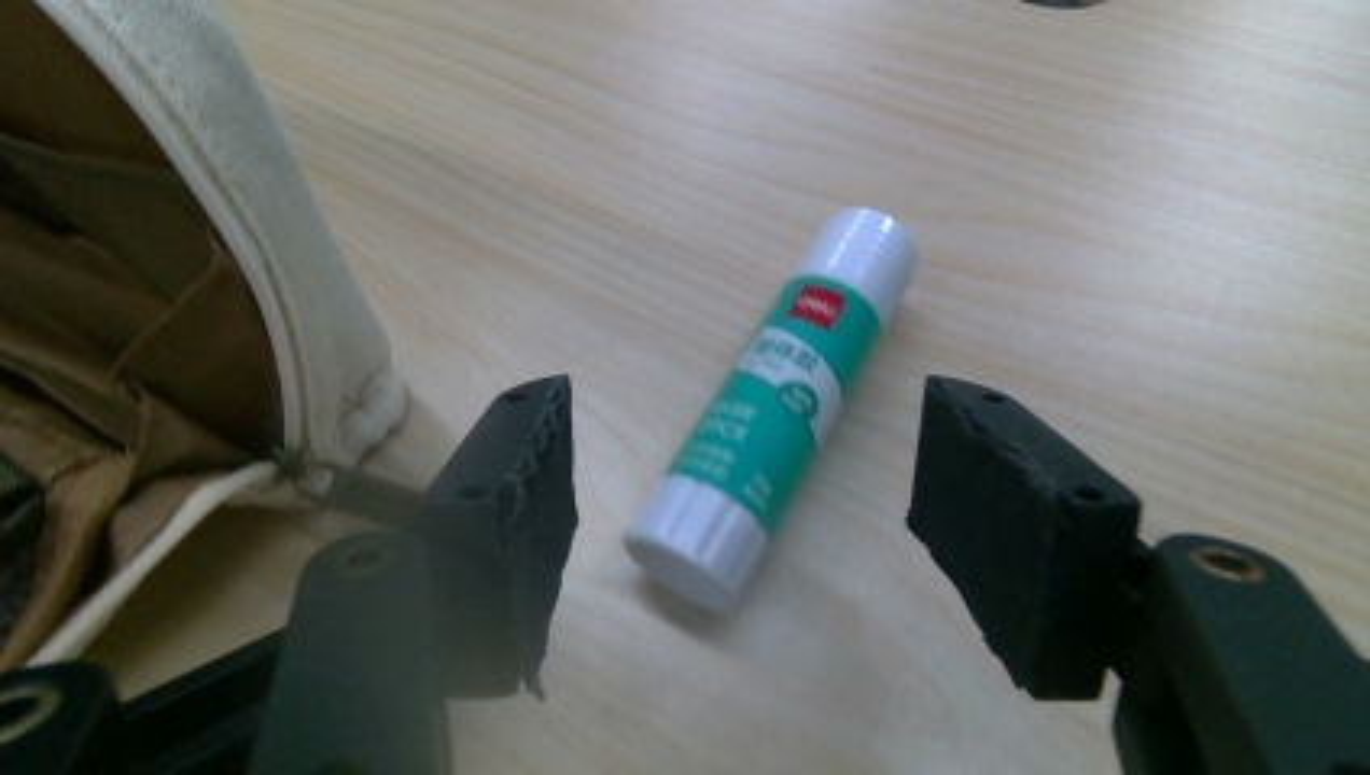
width across the glue stick at pixel [696, 540] ... 22 millimetres.
